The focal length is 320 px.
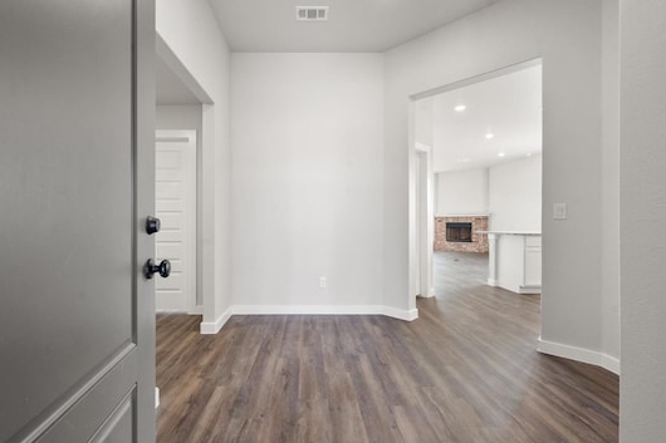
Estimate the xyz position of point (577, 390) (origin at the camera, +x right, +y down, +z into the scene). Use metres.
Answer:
(1.52, 1.07, 2.17)

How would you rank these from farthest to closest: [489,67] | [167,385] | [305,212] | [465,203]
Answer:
[465,203]
[305,212]
[489,67]
[167,385]

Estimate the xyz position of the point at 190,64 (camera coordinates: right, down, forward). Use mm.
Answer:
(-1070, -1164, 2354)

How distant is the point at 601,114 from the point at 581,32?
2.17 ft

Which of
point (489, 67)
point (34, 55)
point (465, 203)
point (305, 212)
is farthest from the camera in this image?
point (465, 203)

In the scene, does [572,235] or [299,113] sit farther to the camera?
[299,113]

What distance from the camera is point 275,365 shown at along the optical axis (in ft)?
7.68

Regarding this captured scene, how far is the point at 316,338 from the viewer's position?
293 centimetres

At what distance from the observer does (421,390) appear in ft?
6.84

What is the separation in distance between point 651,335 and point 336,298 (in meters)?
3.03

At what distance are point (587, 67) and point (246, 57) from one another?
3132 mm

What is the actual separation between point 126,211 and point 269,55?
3.44 metres

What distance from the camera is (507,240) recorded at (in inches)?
214

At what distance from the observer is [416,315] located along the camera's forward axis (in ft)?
12.0

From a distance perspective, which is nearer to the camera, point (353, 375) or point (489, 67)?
point (353, 375)

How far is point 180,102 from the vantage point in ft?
12.3

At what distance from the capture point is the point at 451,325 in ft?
11.3

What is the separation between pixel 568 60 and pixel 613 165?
889 mm

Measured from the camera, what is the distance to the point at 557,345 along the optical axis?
2726mm

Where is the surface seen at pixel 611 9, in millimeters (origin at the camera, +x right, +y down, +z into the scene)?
(1943, -1496, 2521)

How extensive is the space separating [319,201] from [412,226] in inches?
42.2

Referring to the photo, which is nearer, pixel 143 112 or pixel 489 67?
pixel 143 112

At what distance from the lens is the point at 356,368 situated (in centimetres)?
236
